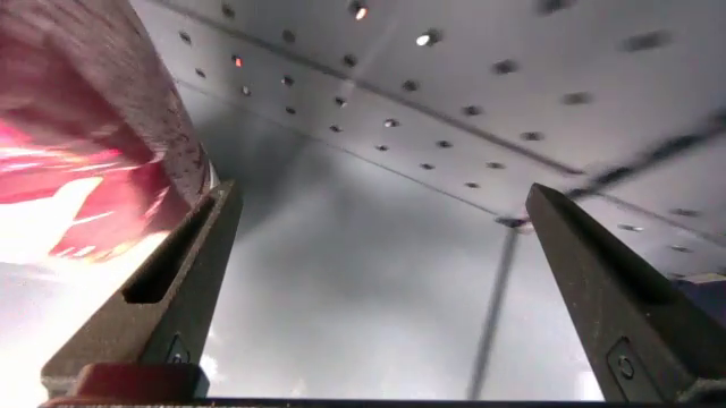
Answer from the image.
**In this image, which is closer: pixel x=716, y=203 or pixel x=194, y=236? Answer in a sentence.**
Pixel x=194, y=236 is nearer.

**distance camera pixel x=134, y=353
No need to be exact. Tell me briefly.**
Roughly 6 centimetres.

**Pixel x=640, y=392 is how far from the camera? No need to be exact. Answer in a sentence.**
I'd estimate 7 centimetres.

